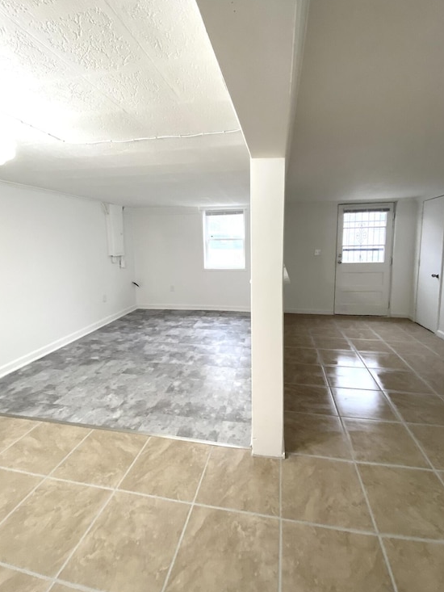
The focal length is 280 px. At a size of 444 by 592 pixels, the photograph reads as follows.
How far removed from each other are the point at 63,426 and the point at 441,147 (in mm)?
3707

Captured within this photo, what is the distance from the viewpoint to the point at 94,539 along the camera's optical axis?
1.45 m

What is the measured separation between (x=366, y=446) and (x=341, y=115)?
2.16m

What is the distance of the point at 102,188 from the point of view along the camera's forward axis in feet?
11.8

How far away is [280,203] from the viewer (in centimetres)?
163

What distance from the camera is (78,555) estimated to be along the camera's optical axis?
1.38m

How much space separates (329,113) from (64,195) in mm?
3721

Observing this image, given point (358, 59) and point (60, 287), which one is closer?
point (358, 59)

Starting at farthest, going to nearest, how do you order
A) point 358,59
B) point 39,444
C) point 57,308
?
point 57,308 > point 39,444 > point 358,59

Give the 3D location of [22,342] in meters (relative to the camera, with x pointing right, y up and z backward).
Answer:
(-2.37, -0.53, -3.42)

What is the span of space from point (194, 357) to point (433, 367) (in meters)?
2.75

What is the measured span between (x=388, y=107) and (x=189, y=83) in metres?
1.09

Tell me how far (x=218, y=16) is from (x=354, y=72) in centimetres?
89

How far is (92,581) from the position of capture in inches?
50.4

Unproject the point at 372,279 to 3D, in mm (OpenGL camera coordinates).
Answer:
(2814, 320, -5174)

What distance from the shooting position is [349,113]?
1.53m

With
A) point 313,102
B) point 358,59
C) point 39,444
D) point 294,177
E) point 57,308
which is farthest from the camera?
point 57,308

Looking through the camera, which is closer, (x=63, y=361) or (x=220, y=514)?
(x=220, y=514)

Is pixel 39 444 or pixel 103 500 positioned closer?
pixel 103 500

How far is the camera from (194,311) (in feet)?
19.1

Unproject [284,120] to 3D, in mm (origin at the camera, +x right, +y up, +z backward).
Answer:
(257, 722, -1105)

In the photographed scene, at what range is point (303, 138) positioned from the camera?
1.93 meters

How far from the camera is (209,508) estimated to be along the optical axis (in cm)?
158
